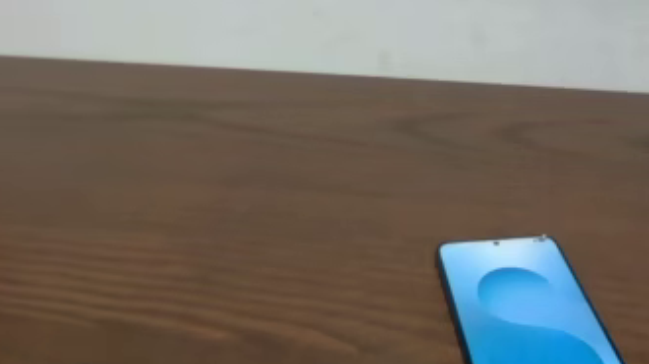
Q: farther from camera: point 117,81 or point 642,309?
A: Point 117,81.
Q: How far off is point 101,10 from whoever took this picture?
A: 638 mm.
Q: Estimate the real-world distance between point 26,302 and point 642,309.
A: 341 mm.
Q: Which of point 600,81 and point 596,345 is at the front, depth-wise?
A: Point 596,345.
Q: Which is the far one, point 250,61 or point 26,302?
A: Point 250,61.
